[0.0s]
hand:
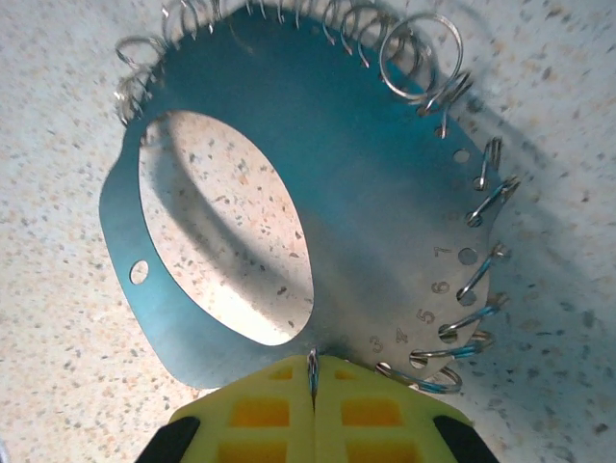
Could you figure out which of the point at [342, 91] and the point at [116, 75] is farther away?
The point at [116, 75].
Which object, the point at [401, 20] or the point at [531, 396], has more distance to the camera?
The point at [401, 20].
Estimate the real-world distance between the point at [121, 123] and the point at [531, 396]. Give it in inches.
Around 8.1 inches.
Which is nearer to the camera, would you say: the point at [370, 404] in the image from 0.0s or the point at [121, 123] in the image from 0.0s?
The point at [370, 404] in the image from 0.0s.
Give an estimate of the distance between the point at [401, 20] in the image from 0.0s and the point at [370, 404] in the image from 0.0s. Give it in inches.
Around 5.0 inches.
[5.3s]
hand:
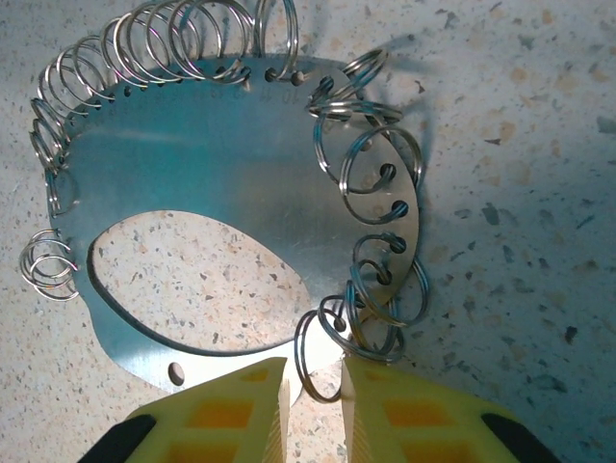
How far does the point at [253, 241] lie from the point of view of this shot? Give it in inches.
Around 4.7 inches.
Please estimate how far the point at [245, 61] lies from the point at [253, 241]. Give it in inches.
Around 2.2 inches.
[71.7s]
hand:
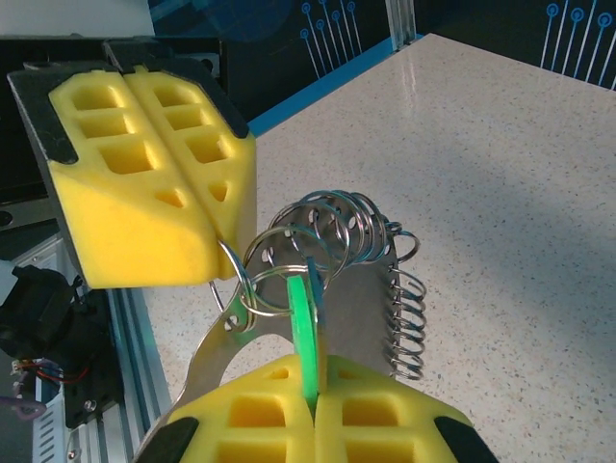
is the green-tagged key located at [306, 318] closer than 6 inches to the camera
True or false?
True.
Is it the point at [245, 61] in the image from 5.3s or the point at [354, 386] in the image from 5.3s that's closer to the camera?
The point at [354, 386] in the image from 5.3s.
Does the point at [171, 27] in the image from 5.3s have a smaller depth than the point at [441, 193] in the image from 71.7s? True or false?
True.
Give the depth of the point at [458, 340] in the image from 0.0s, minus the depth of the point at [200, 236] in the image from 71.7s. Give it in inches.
1.4 inches.
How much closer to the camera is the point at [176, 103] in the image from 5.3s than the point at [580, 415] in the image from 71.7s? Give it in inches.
7.0 inches.
